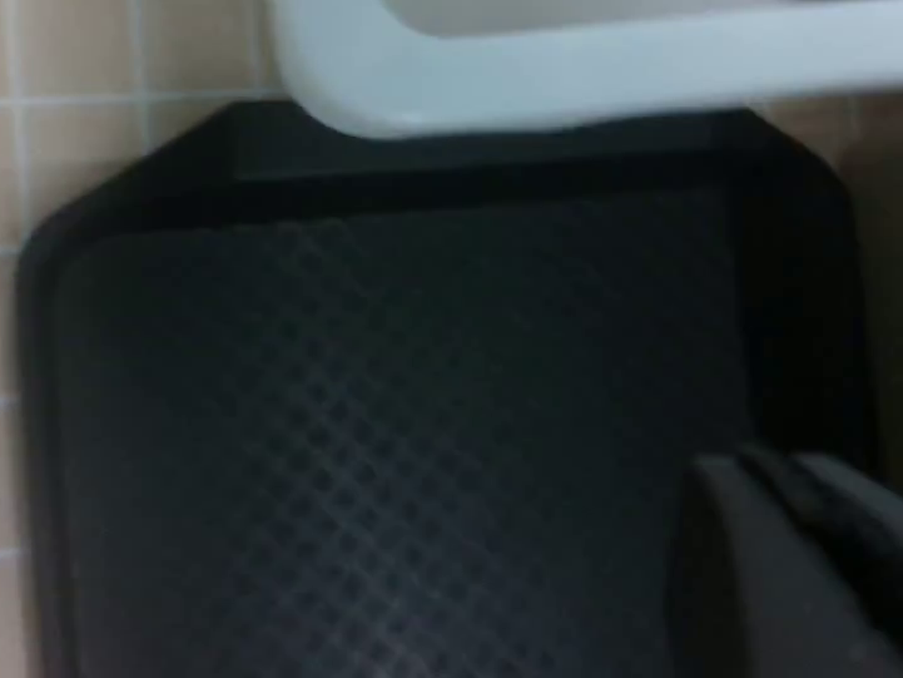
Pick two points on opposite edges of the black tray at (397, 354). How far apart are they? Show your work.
True size ≈ 30.2 cm
Edge pixels: (23, 390), (867, 390)
Size in pixels = 867 − 23 = 844 px
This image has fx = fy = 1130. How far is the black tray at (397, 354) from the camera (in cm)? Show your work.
Depth = focal length × true size ÷ size in pixels = 1130 × 30.2 ÷ 844 = 40.4 cm
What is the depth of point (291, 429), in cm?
38.1
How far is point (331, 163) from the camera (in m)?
0.359
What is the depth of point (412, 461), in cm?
39.1
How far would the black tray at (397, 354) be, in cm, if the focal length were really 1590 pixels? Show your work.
Depth = focal length × true size ÷ size in pixels = 1590 × 30.2 ÷ 844 = 56.9 cm
